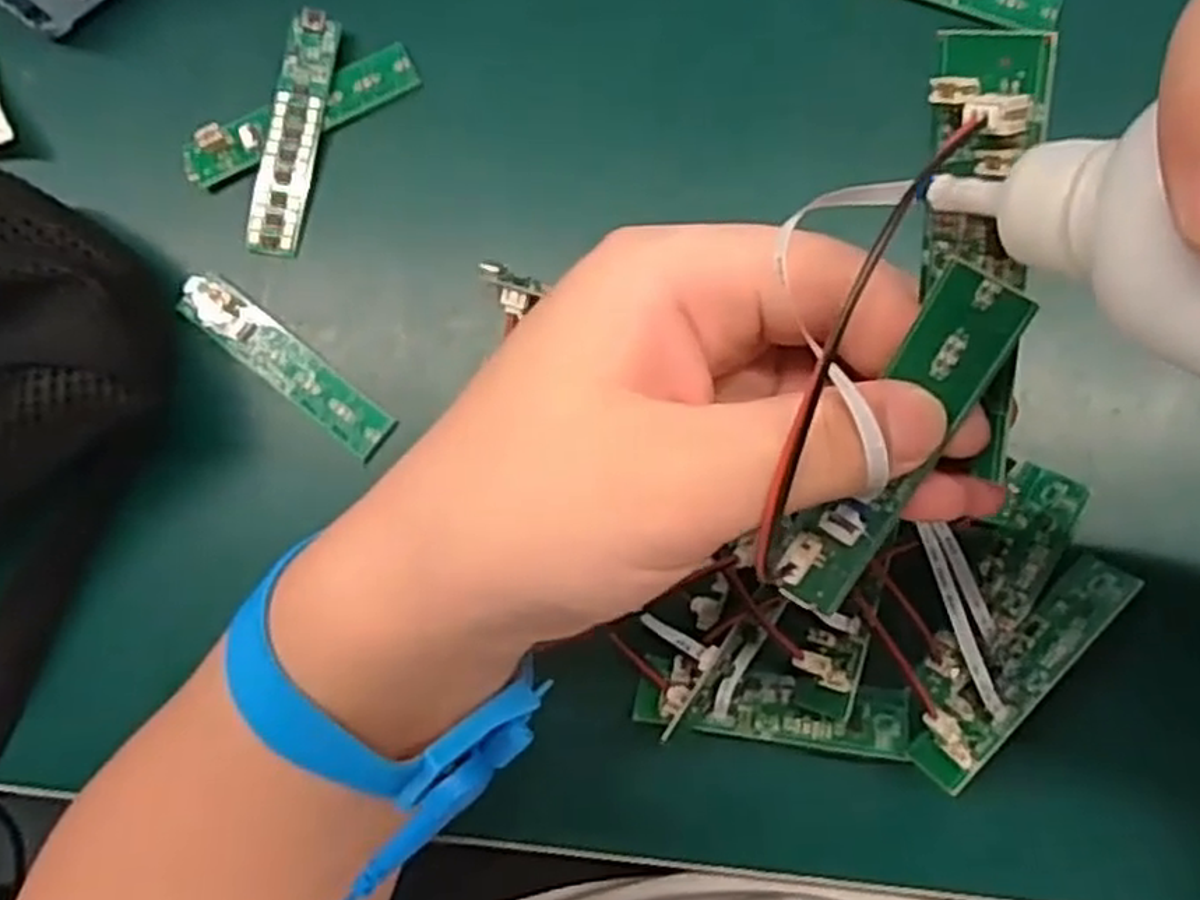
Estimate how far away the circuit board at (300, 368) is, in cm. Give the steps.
Edges: (184, 282), (385, 443)
Real size: about 8.6 cm
Size in the image = sqrt((385 - 184)^2 + (443 - 282)^2) = 258 px
Focal length: about 940 px
Depth = focal length * real size / size in the image = 940 * 8.6 / 258 = 31.3 cm
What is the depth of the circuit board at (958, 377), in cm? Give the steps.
Edges: (997, 282), (796, 605)
Real size: about 7.5 cm
Size in the image = sqrt((997 - 796)^2 + (605 - 282)^2) = 380 px
Depth = focal length * real size / size in the image = 940 * 7.5 / 380 = 18.6 cm
